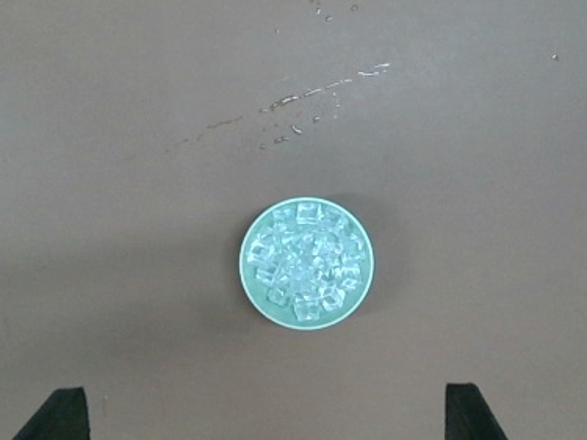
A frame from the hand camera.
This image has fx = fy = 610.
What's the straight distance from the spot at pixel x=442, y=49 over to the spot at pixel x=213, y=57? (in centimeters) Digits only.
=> 24
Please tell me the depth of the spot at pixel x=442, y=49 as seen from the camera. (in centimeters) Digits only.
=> 63
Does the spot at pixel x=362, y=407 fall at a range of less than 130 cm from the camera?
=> yes
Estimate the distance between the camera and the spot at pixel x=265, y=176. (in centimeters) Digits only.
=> 65
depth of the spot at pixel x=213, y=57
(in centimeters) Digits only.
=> 64
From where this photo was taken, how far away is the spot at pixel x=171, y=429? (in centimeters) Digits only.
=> 70
